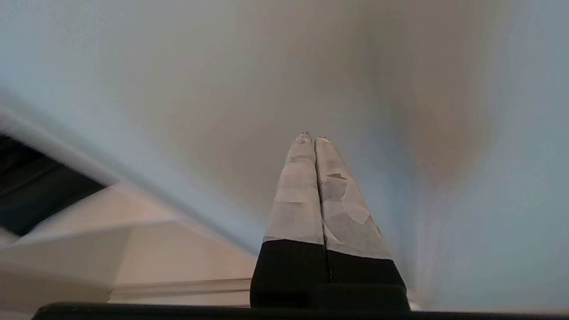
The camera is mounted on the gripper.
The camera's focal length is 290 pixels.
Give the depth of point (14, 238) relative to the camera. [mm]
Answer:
510 mm.
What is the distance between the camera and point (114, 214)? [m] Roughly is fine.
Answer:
0.47 m.
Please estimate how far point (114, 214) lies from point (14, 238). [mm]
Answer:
216 mm.
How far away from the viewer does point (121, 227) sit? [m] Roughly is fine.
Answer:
0.45 m.
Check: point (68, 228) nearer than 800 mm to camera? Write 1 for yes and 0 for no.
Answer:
1
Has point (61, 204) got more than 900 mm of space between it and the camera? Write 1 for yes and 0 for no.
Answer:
0
